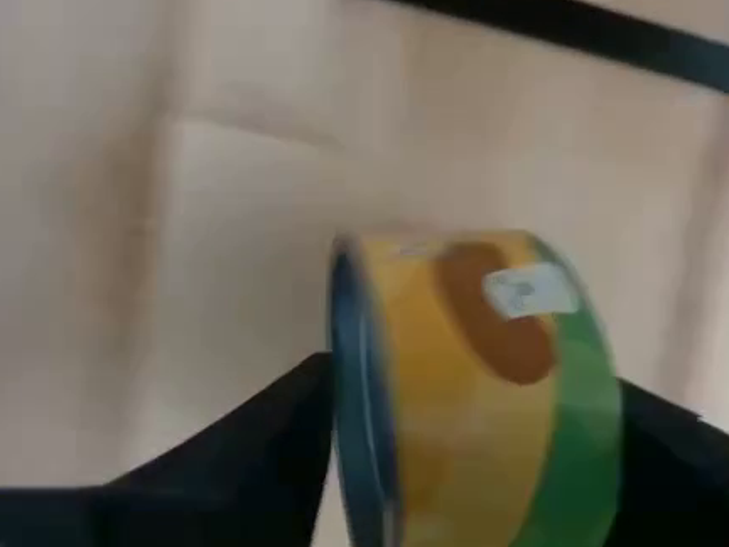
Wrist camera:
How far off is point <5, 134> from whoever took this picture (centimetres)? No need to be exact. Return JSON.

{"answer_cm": 11}

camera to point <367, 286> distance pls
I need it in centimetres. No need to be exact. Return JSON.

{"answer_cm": 8}

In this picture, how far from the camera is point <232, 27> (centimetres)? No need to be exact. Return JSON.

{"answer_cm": 11}

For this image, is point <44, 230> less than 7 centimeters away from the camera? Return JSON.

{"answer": false}

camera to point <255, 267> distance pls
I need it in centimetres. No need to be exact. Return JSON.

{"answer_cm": 12}

